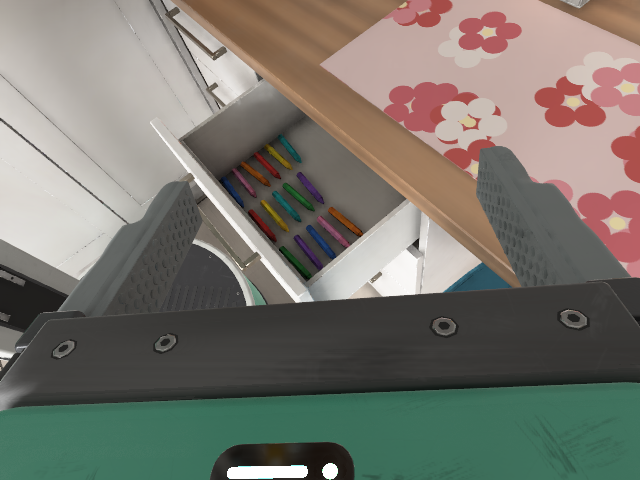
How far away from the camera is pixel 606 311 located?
2.71 inches

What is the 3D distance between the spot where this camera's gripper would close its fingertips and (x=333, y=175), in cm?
61.9

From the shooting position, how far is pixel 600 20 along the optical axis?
21.45 inches

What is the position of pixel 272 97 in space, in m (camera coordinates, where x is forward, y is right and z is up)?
(0.764, -0.087, 0.262)

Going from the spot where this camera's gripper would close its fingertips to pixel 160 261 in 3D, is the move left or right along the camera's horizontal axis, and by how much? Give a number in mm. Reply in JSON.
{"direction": "left", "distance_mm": 57}

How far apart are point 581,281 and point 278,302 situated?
3.940ft

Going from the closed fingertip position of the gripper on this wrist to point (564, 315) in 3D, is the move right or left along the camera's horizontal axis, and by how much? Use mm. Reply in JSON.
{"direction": "right", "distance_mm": 36}

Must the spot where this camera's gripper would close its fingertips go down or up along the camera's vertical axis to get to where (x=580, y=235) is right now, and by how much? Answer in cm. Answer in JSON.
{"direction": "down", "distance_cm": 2.0}

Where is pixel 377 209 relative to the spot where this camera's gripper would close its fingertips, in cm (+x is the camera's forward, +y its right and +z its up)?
(56.2, 9.6, 3.2)

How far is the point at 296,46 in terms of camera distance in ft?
2.06

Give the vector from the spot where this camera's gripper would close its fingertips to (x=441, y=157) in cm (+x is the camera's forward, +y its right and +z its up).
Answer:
(33.1, 14.0, 7.7)

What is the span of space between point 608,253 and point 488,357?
55 millimetres

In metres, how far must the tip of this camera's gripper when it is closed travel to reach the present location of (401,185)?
0.35

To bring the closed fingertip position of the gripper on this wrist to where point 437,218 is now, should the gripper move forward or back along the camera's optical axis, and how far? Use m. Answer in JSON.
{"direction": "forward", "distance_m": 0.315}

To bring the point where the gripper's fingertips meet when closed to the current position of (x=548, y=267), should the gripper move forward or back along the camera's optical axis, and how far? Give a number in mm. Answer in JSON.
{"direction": "back", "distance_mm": 63}

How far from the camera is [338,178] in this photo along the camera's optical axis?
76.9 centimetres

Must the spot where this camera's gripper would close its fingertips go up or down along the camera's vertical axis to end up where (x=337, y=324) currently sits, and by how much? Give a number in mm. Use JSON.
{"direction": "down", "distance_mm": 36}

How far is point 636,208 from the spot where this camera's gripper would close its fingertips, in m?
0.41

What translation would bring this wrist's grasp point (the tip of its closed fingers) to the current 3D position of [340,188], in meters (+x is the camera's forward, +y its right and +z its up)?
(0.595, 0.033, 0.073)

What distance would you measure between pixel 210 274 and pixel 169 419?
1.01 m
